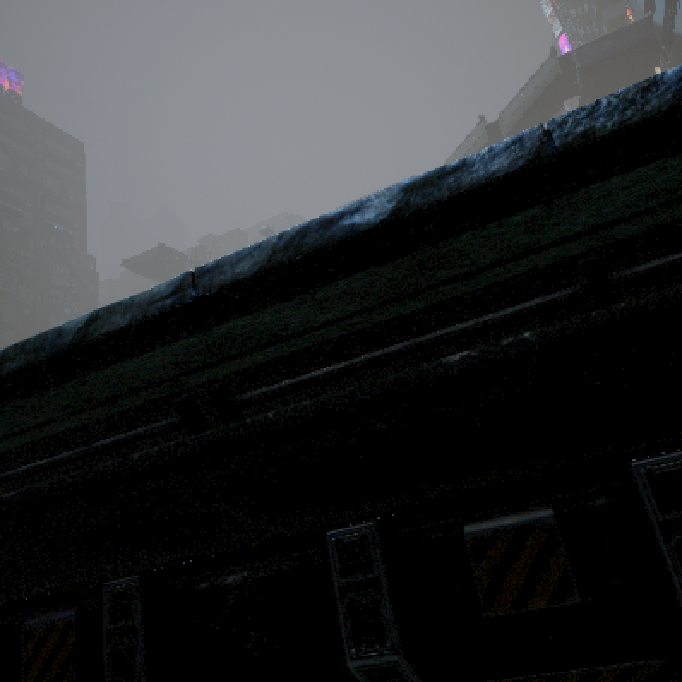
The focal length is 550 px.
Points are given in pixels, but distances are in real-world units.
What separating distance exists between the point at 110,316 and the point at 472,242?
139 centimetres

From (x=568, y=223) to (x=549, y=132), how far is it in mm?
730

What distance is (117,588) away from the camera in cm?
306

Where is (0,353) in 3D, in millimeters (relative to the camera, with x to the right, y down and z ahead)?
(-1349, 31, 2326)

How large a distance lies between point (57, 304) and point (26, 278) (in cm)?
389

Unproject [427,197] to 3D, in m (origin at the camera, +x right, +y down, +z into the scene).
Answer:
(0.26, -0.44, 1.60)

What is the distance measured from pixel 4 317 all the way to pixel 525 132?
60.8 m

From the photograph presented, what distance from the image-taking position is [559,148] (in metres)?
1.44

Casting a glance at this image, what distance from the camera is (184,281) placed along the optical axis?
1.97 metres

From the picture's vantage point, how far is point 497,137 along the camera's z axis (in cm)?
4090

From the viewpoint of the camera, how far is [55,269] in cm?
5998

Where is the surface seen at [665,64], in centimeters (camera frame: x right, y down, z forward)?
(2541, -2172, 3902)

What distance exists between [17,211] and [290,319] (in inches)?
2556

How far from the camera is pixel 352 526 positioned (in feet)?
8.33

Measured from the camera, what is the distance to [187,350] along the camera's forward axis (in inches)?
106

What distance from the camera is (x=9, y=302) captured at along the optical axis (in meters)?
54.4

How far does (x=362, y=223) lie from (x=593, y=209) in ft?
3.26

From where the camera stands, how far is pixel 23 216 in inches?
2266
